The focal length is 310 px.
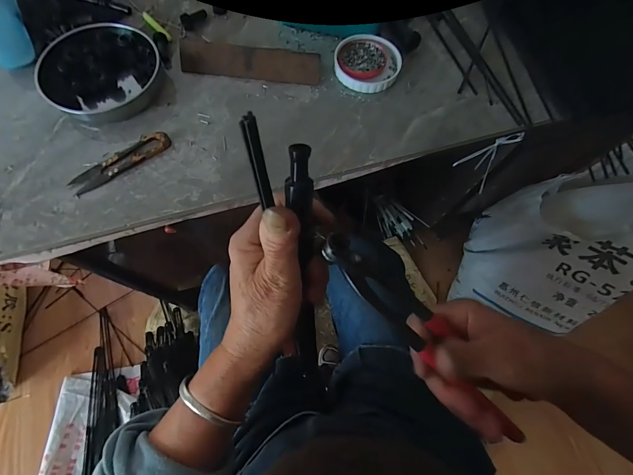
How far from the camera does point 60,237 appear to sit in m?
0.33

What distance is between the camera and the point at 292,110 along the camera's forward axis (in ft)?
1.33

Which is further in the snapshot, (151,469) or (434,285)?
(434,285)

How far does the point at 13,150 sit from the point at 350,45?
17.53 inches

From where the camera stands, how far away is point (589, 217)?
2.230ft

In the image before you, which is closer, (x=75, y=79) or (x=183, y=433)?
(x=183, y=433)

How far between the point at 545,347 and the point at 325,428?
24.0cm

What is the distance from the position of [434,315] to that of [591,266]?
0.80m

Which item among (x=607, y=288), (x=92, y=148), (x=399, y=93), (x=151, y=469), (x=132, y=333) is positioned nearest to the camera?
(x=151, y=469)

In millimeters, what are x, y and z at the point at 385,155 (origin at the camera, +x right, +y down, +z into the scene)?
(86, -102, 389)

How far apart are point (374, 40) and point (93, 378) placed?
1195 mm

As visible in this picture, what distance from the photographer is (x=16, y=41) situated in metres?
0.41

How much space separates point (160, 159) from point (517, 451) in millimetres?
1317

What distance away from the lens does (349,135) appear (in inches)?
15.64

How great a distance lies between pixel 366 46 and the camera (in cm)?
44.4

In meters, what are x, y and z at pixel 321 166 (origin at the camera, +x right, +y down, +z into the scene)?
(0.006, -0.084, 0.371)

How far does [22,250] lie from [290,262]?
0.32 metres

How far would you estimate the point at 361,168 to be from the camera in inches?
15.06

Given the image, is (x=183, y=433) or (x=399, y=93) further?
(x=399, y=93)

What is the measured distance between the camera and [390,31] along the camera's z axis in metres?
0.45

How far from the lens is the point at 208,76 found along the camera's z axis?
42.2 cm

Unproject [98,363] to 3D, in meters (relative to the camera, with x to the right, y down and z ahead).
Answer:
(-0.694, 0.401, 1.000)

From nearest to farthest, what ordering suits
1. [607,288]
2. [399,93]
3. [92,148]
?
[92,148]
[399,93]
[607,288]
